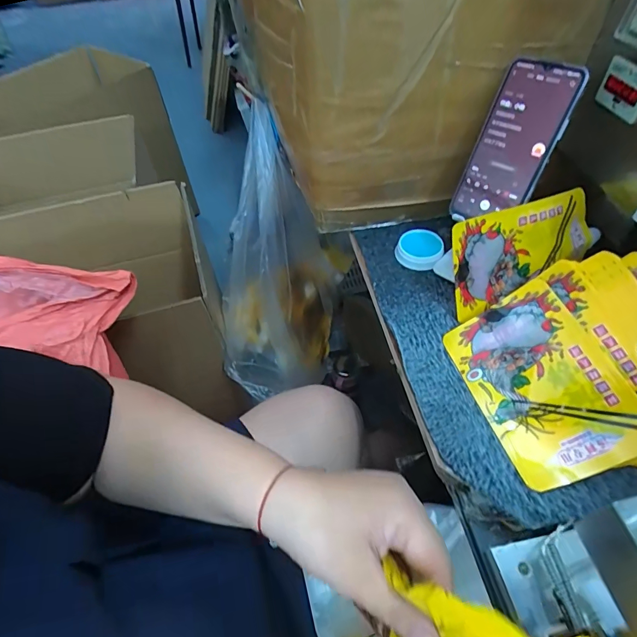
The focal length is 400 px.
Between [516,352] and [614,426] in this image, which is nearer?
[614,426]

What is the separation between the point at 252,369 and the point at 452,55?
2.112 feet

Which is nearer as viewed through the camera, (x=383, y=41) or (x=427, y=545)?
(x=427, y=545)

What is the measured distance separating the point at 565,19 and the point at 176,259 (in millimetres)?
895

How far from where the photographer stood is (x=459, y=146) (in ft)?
1.550

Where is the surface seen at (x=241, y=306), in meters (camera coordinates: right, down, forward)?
(-0.164, -0.025, 0.865)

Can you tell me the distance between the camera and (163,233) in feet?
3.133

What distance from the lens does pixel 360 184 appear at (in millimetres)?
517

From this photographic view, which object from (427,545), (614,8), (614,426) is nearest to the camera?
(427,545)

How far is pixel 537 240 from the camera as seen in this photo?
0.435 meters

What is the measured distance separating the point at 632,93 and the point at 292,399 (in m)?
0.492

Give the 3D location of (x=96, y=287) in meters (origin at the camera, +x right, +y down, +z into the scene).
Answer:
(-0.269, -0.038, 0.493)

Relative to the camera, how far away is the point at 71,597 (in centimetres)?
22.8

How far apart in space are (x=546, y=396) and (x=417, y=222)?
0.295 metres

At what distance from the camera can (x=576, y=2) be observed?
376 millimetres

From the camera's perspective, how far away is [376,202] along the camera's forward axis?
53.9 centimetres

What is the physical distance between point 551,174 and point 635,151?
0.085m

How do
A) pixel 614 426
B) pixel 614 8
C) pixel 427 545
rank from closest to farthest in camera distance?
pixel 427 545 < pixel 614 426 < pixel 614 8

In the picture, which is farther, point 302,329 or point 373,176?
point 302,329

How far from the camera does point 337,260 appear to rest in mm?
886

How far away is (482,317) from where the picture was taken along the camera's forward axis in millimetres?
432

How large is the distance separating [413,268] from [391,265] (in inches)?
1.12

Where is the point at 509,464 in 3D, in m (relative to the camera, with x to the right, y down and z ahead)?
(0.170, 0.130, 0.360)
